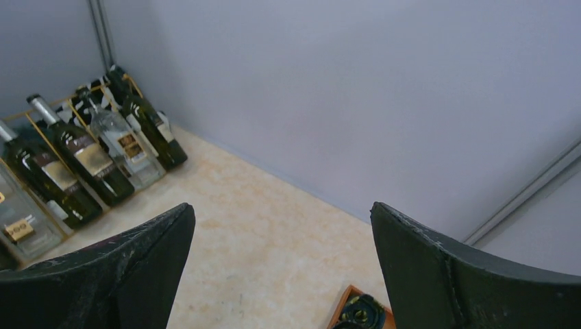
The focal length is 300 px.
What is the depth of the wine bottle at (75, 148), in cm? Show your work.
True size ~ 7.5 cm
Opposite edges: (64, 159), (90, 136)
Apparent size = sqrt((90 - 64)**2 + (159 - 136)**2) = 35 px
Depth = focal length * true size / apparent size = 300 * 7.5 / 35 = 64.3 cm
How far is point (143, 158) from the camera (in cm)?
75.2
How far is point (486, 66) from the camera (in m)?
0.534
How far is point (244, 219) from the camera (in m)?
0.789
